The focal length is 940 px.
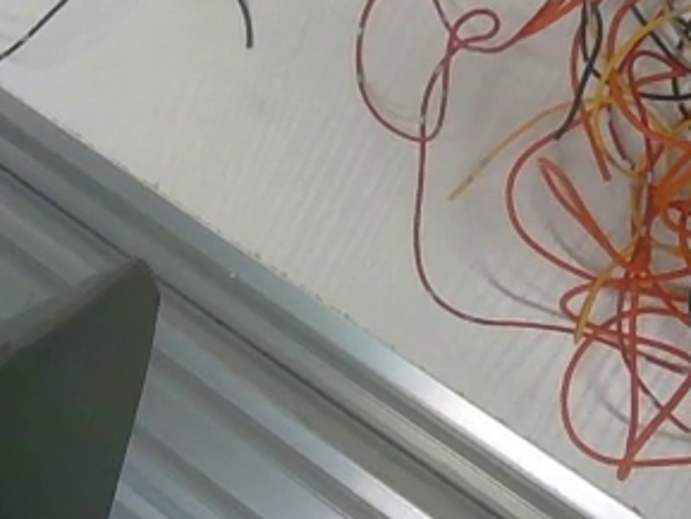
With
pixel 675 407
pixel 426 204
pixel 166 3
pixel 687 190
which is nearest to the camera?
pixel 687 190

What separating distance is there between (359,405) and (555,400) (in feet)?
0.217

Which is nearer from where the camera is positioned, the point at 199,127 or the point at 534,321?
the point at 534,321

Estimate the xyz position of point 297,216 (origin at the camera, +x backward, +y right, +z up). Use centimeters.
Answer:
(-30.7, -1.5, 1.4)

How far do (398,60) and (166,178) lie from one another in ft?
0.312

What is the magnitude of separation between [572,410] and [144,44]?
18.6 centimetres

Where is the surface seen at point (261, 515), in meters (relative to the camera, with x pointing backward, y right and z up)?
(-0.332, -0.028, -0.087)

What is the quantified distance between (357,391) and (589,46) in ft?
0.436

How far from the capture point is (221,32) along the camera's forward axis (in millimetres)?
308

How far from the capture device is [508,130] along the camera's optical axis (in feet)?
0.892

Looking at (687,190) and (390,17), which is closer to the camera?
(687,190)

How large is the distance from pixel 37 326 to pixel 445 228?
0.598 ft

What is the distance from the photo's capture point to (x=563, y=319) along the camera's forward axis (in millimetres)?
275

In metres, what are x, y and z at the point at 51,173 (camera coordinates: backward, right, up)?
(-0.350, -0.107, 0.032)

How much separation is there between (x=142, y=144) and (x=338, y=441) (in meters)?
0.122

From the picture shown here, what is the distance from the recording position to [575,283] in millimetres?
271

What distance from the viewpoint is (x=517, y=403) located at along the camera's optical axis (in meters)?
0.286

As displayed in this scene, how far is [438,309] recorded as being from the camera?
292mm

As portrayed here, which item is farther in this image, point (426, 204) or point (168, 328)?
point (168, 328)

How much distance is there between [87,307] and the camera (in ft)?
0.419

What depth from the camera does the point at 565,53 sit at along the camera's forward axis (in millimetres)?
260

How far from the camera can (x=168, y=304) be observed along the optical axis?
336 mm

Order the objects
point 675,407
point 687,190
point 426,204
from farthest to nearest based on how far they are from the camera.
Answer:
1. point 426,204
2. point 675,407
3. point 687,190
